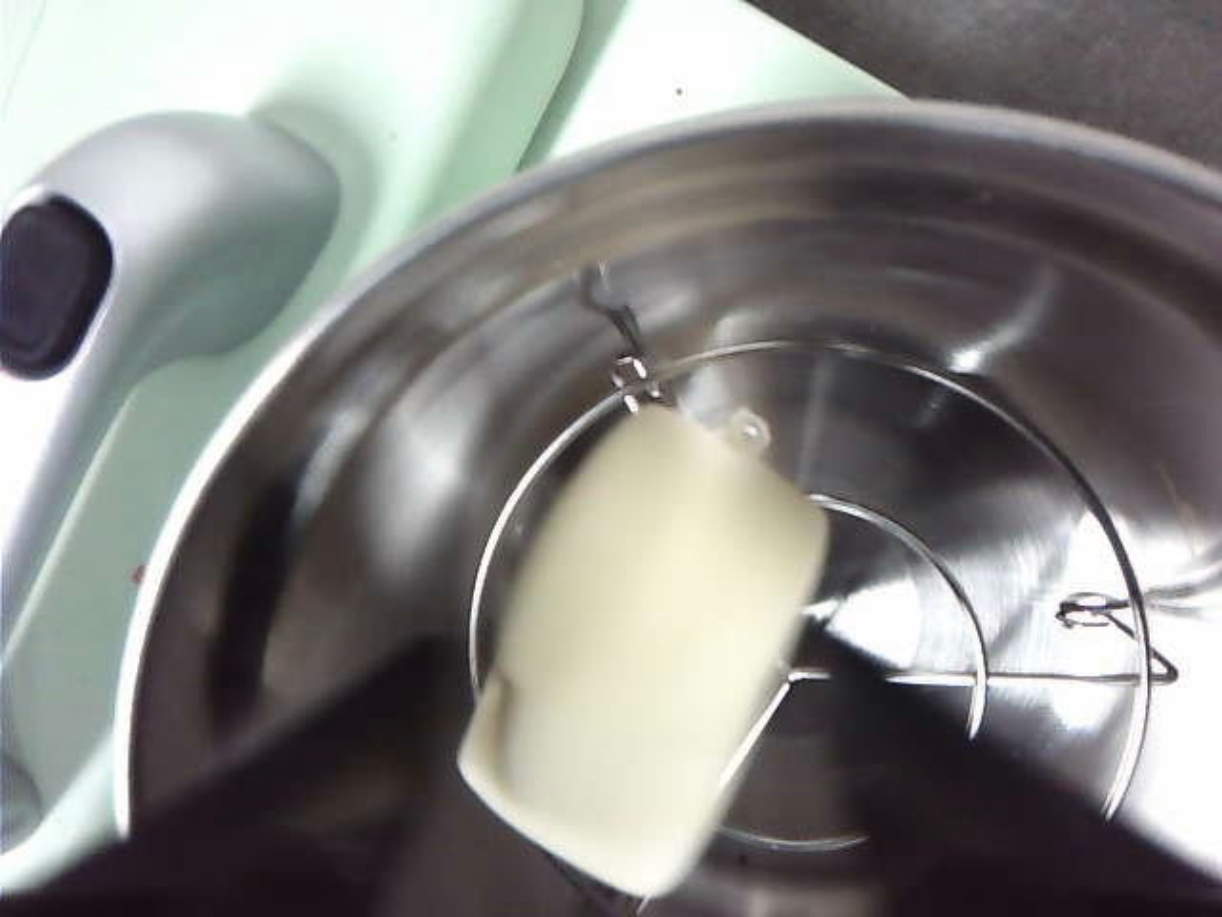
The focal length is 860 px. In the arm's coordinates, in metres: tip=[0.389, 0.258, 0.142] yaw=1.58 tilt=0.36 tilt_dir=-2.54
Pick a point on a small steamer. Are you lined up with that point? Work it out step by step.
Small steamer: pixel (833, 348)
Spot straight below the gripper: (633, 662)
Error right in the image ≈ 0.026 m
Error up in the image ≈ 0.046 m
Image right, in the arm's axes = (cos(yaw), sin(yaw)) = (cos(1.58), sin(1.58)) = (-0.009, 1.000)
Image up, in the arm's axes = (-sin(yaw), cos(yaw)) = (-1.000, -0.009)
Move = error right × image right + error up × image up = 0.026 × (-0.009, 1.000) + 0.046 × (-1.000, -0.009) = (-0.046, 0.026) m
Target = tip + move = (0.389, 0.258) + (-0.046, 0.026) = (0.343, 0.284) m
Distance to move = √((-0.046)² + 0.026²) = 0.053 m
Lined up (within 0.02 m)? 0.053 ≥ 0.02, so no
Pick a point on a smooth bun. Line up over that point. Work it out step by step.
Smooth bun: pixel (640, 652)
Spot straight below the gripper: (633, 662)
Error right in the image ≈ 0.004 m
Error up in the image ≈ 0.007 m
Image right, in the arm's axes = (cos(yaw), sin(yaw)) = (cos(1.58), sin(1.58)) = (-0.009, 1.000)
Image up, in the arm's axes = (-sin(yaw), cos(yaw)) = (-1.000, -0.009)
Move = error right × image right + error up × image up = 0.004 × (-0.009, 1.000) + 0.007 × (-1.000, -0.009) = (-0.007, 0.004) m
Target = tip + move = (0.389, 0.258) + (-0.007, 0.004) = (0.382, 0.262) m
Distance to move = √((-0.007)² + 0.004²) = 0.008 m
Already lined up (within 0.02 m)? 0.008 < 0.02, so yes
